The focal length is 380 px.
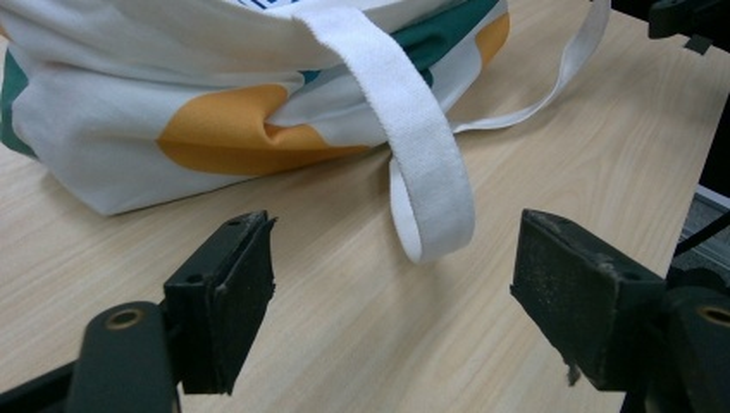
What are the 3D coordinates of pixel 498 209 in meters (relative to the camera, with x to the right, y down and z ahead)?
(0.080, 0.001, 0.225)

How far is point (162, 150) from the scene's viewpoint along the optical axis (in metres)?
0.167

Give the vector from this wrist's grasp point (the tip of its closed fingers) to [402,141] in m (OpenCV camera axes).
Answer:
(0.002, -0.029, 0.008)

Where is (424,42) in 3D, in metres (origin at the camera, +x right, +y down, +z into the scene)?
(0.033, -0.091, 0.206)

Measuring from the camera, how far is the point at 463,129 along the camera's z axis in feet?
0.882

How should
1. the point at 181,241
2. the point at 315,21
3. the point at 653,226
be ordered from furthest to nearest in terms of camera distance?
the point at 653,226 → the point at 181,241 → the point at 315,21

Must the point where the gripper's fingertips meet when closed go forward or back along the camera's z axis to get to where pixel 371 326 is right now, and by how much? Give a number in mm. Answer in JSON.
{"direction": "forward", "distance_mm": 55}

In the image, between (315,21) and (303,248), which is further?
(303,248)

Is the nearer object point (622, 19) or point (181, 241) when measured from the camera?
point (181, 241)

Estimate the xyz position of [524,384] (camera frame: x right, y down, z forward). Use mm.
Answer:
(69, 77, 161)

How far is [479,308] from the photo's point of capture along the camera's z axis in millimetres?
181

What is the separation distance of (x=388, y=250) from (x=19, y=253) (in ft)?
0.563

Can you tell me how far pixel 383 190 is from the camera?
222 millimetres

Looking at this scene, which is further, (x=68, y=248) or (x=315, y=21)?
(x=68, y=248)

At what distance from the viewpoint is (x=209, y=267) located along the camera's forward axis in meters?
0.072

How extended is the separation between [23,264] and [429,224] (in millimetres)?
180

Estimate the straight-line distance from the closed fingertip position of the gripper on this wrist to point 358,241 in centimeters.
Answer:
8.5

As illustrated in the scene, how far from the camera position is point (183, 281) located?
0.067 metres

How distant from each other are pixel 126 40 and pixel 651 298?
0.175 metres

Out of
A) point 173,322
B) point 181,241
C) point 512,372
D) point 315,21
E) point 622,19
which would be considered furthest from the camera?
point 622,19

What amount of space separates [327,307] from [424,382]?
53 mm

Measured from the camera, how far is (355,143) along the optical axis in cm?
18.7

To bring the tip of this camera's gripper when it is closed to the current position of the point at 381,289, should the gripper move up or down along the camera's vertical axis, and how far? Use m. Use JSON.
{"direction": "down", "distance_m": 0.033}

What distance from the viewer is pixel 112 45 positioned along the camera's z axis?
5.49 inches

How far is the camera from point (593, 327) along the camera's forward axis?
0.235ft

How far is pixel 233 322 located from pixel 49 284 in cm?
14.3

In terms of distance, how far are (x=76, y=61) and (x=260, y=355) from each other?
0.138 meters
